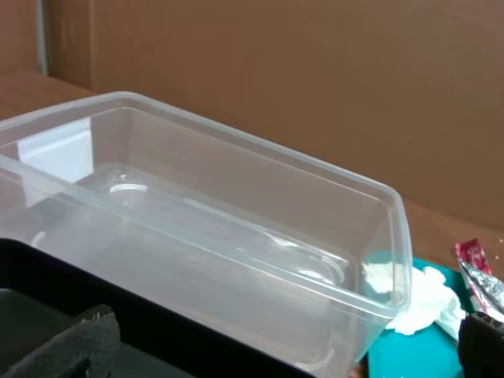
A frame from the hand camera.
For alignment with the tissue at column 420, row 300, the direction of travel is right.
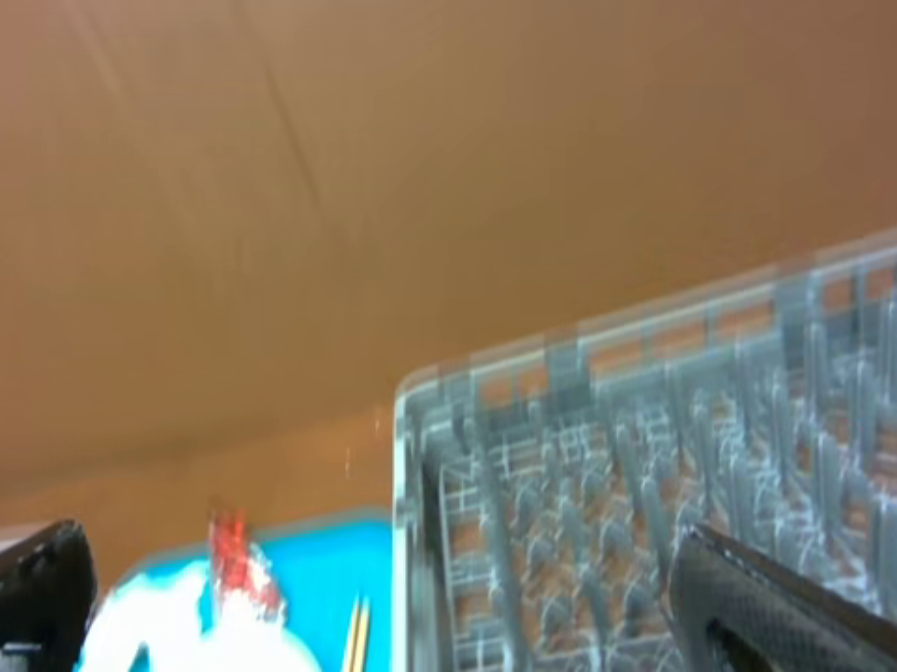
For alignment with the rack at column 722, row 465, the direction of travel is right.
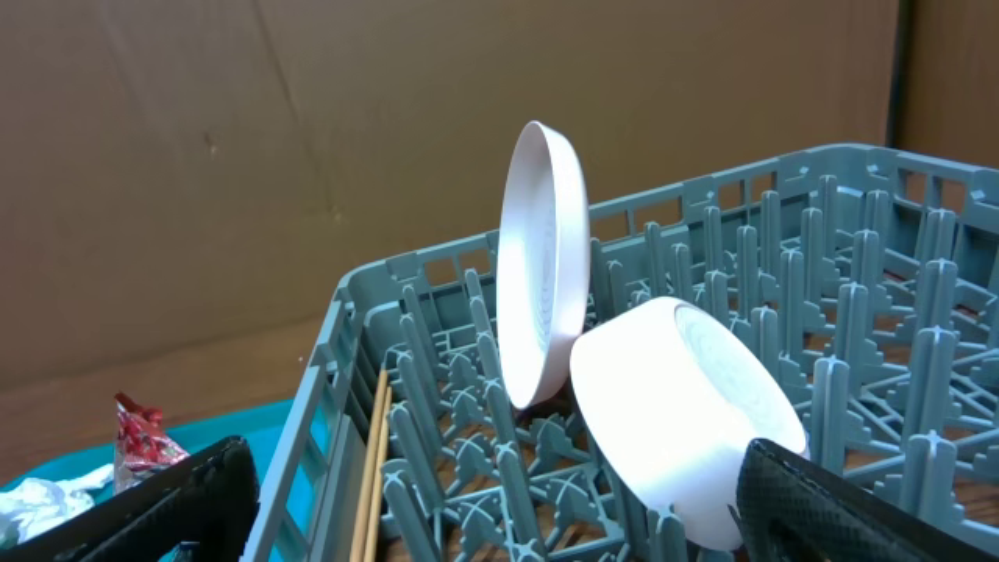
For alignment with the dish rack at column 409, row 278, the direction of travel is left.
